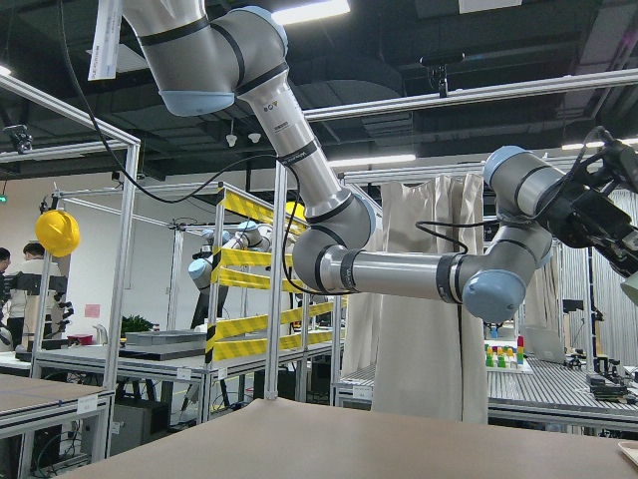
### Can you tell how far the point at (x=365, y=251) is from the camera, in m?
About 0.840 meters.

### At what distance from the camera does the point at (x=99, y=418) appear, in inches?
About 61.4 inches.

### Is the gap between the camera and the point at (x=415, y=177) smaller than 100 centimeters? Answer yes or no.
No.

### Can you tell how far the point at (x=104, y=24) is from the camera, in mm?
About 620 millimeters.

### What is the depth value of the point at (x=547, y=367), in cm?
About 269.8 centimeters.

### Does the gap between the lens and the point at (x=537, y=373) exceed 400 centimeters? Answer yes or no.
No.

